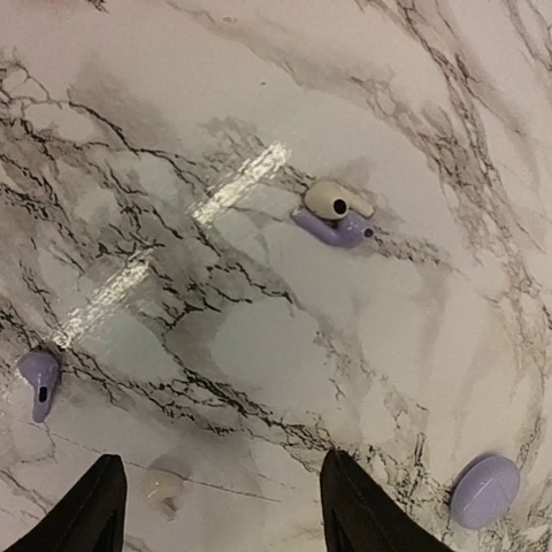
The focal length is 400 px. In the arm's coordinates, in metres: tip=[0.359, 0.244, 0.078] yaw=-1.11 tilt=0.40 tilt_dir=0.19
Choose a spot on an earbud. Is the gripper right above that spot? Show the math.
Earbud: at (327, 200)
Spot straight below the gripper: (205, 387)
Gap right in the picture ≈ 0.045 m
Gap up in the picture ≈ 0.076 m
Picture right, in the arm's axes = (cos(yaw), sin(yaw)) = (cos(-1.11), sin(-1.11)) = (0.445, -0.896)
Picture up, in the arm's axes = (-sin(yaw), cos(yaw)) = (0.896, 0.445)
Move = gap right × picture right + gap up × picture up = 0.045 × (0.445, -0.896) + 0.076 × (0.896, 0.445) = (0.088, -0.006) m
New position = tip + move = (0.359, 0.244) + (0.088, -0.006) = (0.447, 0.238) m
Length of the move = √(0.088² + (-0.006)²) = 0.088 m
Lined up (within 0.02 m)? 0.088 ≥ 0.02, so no
